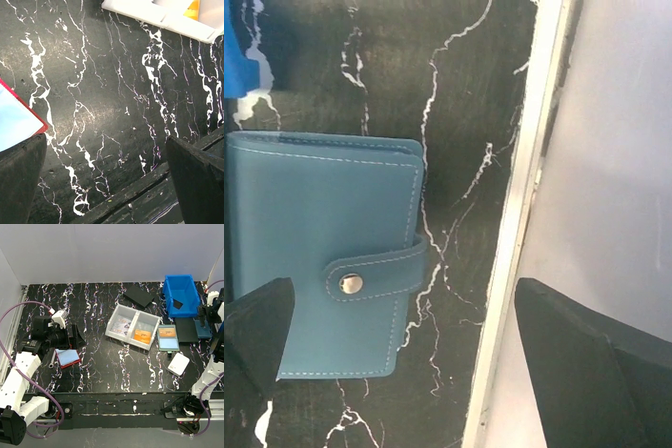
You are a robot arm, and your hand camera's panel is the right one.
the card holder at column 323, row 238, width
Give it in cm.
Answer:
7.8 cm
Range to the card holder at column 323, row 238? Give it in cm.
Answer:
16.3 cm
